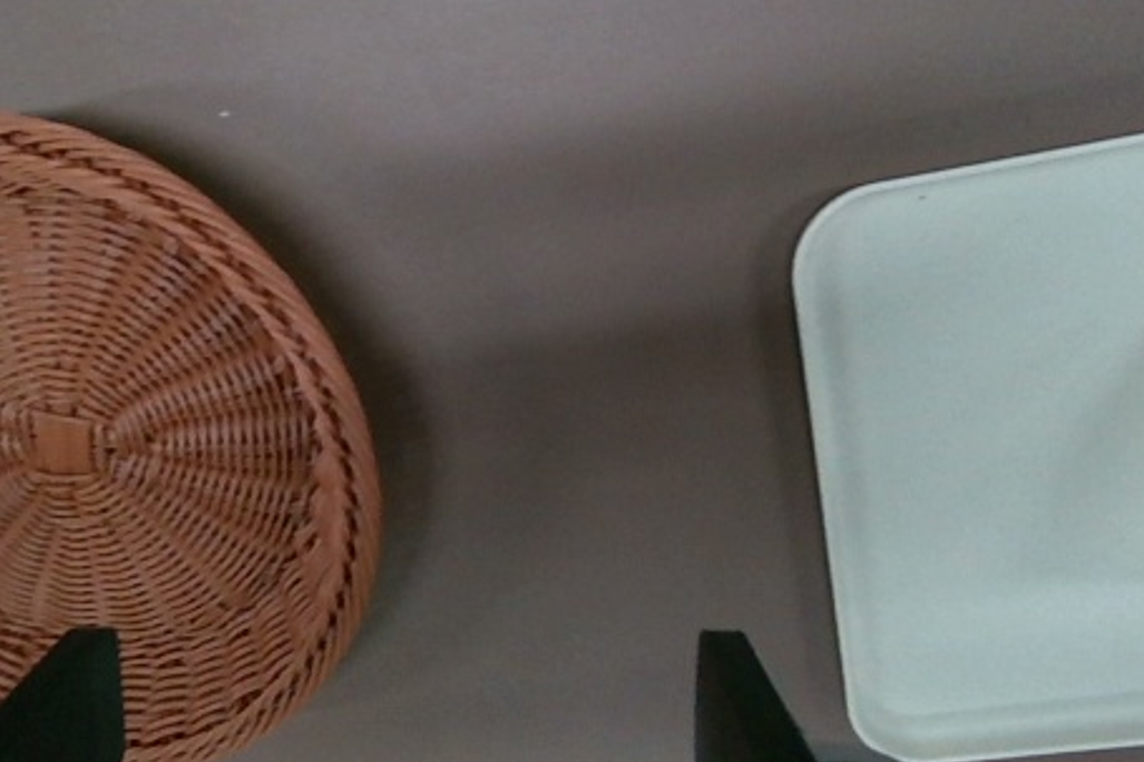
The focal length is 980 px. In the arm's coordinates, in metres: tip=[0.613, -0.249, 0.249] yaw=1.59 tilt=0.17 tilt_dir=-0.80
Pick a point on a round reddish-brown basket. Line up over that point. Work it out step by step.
Round reddish-brown basket: at (16, 398)
Spot straight below the gripper: (530, 292)
Gap right in the picture ≈ -0.224 m
Gap up in the picture ≈ -0.050 m
Picture right, in the arm's axes = (cos(yaw), sin(yaw)) = (cos(1.59), sin(1.59)) = (-0.019, 1.000)
Picture up, in the arm's axes = (-sin(yaw), cos(yaw)) = (-1.000, -0.019)
Move = gap right * picture right + gap up * picture up = -0.224 * (-0.019, 1.000) + (-0.050) * (-1.000, -0.019) = (0.054, -0.223) m
New position = tip + move = (0.613, -0.249) + (0.054, -0.223) = (0.667, -0.472) m
Distance to move = sqrt(0.054^2 + (-0.223)^2) = 0.229 m
Already lined up (within 0.02 m)? 0.229 >= 0.02, so no
